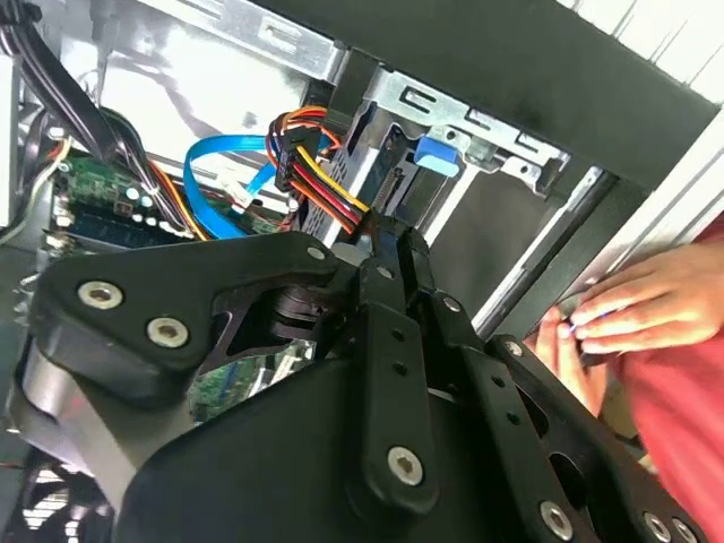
Q: Please report the distance between the lens and the surface at <31, 525>. I need it in cm. Number only.
A: 31.4
Q: Camera-to-surface at <127, 459> range, in cm? Number only.
A: 6.2
Q: What's the spatial distance between the surface at <115, 268> and the surface at <336, 362>, in cm? Number only.
A: 4.3
Q: I'm wondering how far the surface at <127, 459> is from the surface at <134, 405>. I need it in cm. Number only.
A: 0.9
Q: Estimate depth: the surface at <115, 268>. I need it in cm. Number only.
A: 7.7
Q: what is distance between the surface at <31, 525> and the surface at <160, 396>
I need it in cm. Number only.
A: 35.7
